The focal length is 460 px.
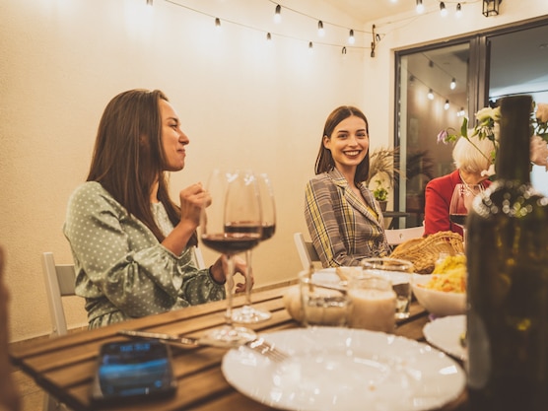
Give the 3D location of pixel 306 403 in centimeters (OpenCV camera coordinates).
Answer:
(4, 23, 53)

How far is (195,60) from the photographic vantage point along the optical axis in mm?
3866

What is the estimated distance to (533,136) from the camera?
1388mm

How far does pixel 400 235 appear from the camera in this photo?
101 inches

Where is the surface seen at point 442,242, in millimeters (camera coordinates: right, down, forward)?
(545, 121, 1490)

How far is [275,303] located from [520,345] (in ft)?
2.07

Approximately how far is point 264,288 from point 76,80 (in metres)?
2.47

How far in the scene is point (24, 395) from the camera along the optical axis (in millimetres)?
2261

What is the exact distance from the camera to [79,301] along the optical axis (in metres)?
3.19

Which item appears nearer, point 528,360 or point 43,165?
point 528,360

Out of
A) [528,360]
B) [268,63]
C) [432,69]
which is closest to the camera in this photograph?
[528,360]

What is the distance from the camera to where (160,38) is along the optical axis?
3600 mm

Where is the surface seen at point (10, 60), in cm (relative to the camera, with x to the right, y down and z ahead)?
(-157, -87, 281)

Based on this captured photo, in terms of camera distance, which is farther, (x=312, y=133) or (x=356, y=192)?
(x=312, y=133)

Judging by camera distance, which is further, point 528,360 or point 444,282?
point 444,282

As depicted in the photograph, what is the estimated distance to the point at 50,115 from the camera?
3.00 m

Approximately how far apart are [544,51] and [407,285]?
4.78 metres

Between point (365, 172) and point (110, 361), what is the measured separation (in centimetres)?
197

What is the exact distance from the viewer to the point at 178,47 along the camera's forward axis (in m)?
3.74

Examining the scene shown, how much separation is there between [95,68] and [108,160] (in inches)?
82.4

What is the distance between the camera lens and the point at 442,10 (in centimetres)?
466

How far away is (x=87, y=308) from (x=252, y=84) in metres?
3.38

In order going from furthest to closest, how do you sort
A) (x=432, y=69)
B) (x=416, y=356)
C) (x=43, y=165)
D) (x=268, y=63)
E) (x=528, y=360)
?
(x=432, y=69) → (x=268, y=63) → (x=43, y=165) → (x=416, y=356) → (x=528, y=360)
